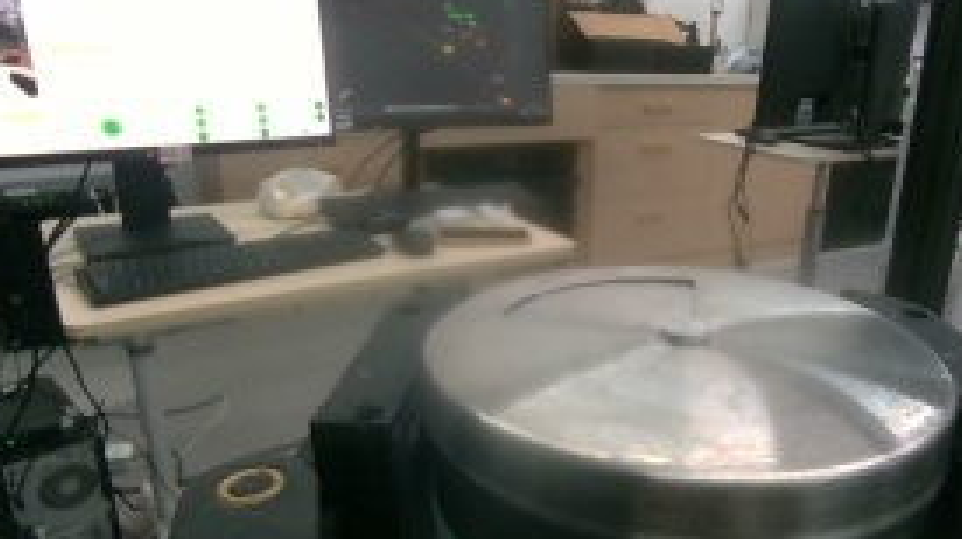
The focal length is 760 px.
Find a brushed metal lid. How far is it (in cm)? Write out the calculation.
Location: (690, 418)
Opposite edges: (431, 440), (941, 464)
Apparent size = √((941 − 431)² + (464 − 440)²) = 511 px
Real size ≈ 4.9 cm
Depth = focal length × real size / apparent size = 760 × 4.9 / 511 = 7.3 cm
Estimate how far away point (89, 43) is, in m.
1.11
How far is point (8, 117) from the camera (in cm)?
107.7
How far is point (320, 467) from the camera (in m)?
0.07
